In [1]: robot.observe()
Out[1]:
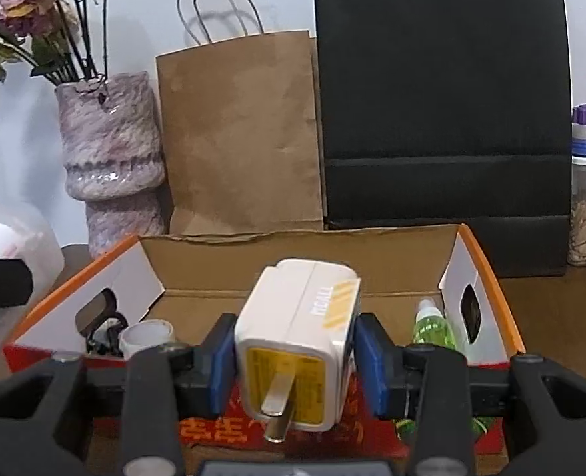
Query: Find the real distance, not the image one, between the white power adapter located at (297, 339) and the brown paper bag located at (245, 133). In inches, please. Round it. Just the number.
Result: 19
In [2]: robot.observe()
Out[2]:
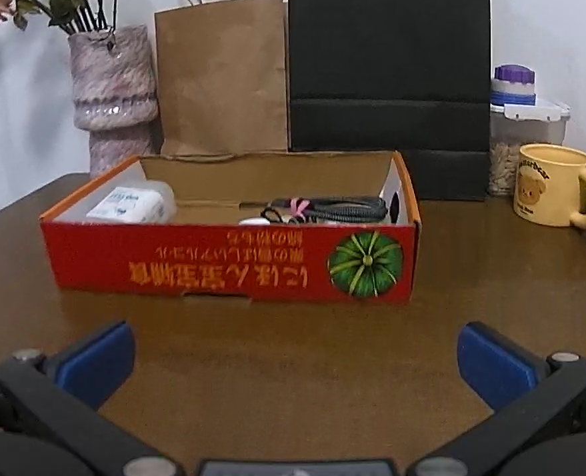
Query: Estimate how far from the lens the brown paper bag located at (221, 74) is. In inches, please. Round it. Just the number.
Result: 27
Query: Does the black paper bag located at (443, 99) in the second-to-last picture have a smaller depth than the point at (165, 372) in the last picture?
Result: Nope
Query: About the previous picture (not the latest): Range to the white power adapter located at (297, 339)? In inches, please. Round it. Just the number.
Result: 5
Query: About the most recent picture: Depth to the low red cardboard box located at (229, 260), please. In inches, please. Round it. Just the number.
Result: 16
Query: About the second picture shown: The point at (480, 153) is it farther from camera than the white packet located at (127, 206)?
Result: Yep
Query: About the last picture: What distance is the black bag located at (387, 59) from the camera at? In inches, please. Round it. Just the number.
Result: 23
